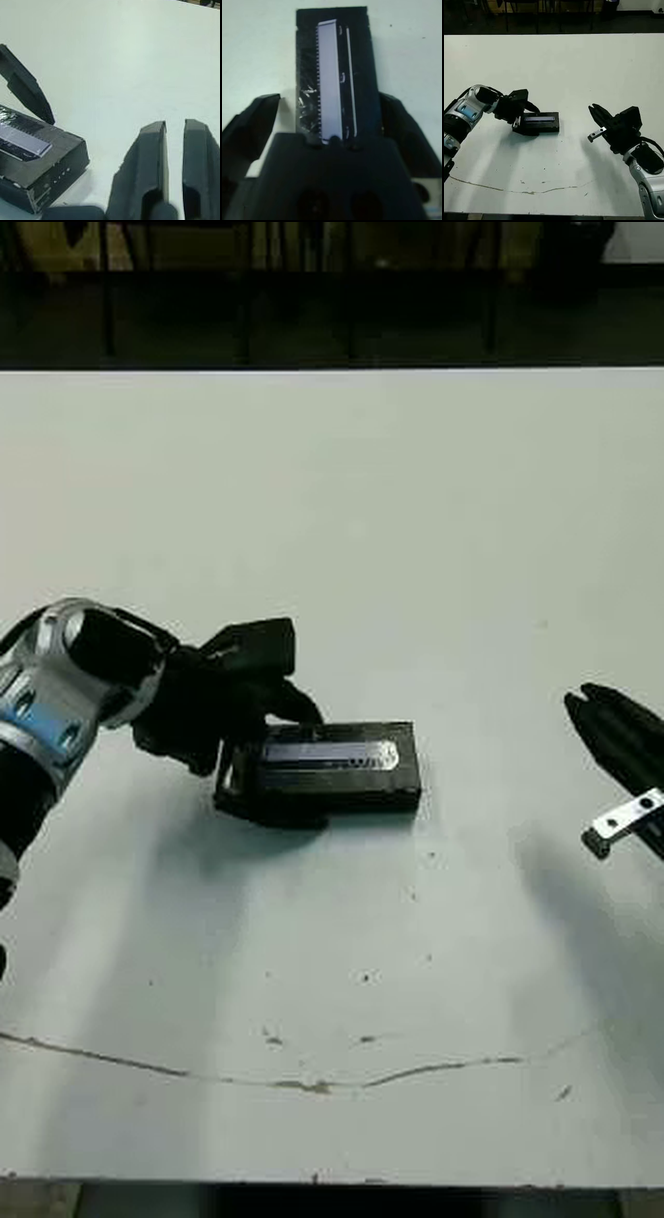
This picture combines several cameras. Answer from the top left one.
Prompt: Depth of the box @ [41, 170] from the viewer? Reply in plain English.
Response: I'd estimate 19.4 cm.

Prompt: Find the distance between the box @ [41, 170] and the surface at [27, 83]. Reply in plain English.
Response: Around 8.5 cm, point to point.

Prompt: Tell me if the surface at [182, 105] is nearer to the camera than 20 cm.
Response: nope

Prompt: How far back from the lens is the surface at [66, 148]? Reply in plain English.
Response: Maybe 20.9 cm.

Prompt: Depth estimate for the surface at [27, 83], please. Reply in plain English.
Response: About 25.0 cm.

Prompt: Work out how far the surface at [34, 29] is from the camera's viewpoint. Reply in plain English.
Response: 49.8 cm, roughly.

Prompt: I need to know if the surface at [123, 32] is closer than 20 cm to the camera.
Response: nope

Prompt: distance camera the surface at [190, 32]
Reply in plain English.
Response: Around 49.6 cm.

